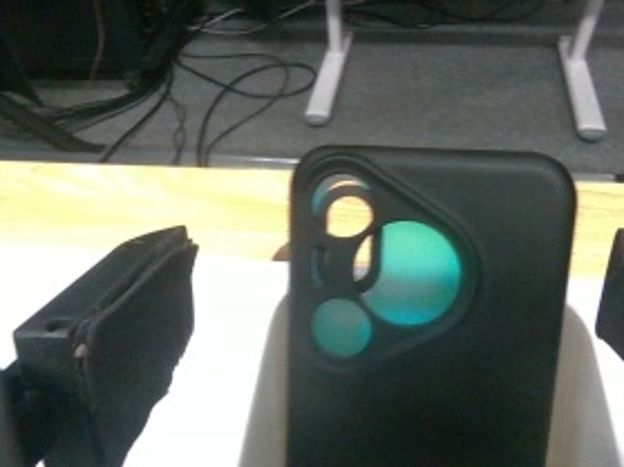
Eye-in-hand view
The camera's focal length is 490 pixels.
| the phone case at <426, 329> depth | 13.4 cm |
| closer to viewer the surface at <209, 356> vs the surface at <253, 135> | the surface at <209, 356> |
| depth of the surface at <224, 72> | 160.9 cm |
